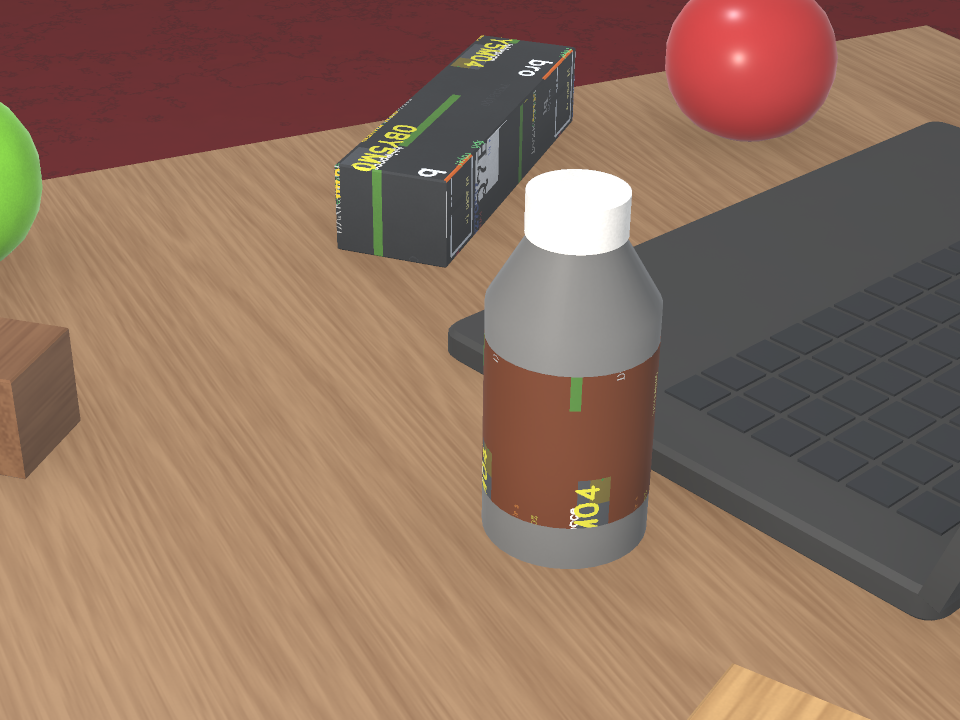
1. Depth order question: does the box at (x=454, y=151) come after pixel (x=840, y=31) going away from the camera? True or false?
False
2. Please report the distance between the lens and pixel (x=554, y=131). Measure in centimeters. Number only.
77.9
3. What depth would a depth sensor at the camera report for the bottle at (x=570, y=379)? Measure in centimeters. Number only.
45.9
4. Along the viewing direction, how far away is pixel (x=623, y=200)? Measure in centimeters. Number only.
45.3
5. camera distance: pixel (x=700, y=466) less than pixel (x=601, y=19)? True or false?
True
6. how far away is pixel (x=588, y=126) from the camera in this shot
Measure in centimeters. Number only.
80.2
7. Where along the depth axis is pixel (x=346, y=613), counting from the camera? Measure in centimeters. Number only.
47.3
